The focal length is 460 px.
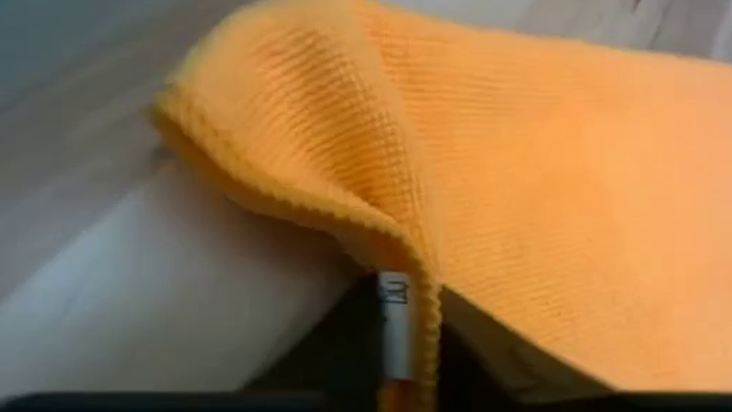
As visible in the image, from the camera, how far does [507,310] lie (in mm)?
112

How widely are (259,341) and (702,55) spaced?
0.615 ft

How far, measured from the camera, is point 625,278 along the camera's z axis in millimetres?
129

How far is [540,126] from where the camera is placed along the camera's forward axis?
12.7 centimetres

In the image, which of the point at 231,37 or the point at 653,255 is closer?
the point at 231,37

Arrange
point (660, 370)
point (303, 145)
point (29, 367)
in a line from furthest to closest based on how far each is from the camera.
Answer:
1. point (660, 370)
2. point (303, 145)
3. point (29, 367)

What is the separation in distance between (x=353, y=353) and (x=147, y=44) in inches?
2.70

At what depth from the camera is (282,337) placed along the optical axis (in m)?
0.09

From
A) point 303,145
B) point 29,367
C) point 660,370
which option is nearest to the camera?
point 29,367

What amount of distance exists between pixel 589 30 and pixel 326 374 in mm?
135

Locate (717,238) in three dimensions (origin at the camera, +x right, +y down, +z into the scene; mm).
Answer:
(113, 11, 147)

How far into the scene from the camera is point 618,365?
12.2cm

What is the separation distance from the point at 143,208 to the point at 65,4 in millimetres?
40

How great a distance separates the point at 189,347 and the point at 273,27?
62mm

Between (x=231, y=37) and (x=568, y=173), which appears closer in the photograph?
(x=231, y=37)

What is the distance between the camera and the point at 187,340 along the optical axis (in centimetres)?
7.9

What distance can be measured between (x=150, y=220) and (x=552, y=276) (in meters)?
0.10

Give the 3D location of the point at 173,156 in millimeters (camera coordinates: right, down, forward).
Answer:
(-35, -9, 83)

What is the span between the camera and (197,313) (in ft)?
0.27

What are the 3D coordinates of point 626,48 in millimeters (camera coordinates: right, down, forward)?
(83, -50, 147)

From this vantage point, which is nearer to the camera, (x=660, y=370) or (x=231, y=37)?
(x=231, y=37)

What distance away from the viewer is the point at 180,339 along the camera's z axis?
0.08 m

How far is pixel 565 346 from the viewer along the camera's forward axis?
4.59 inches
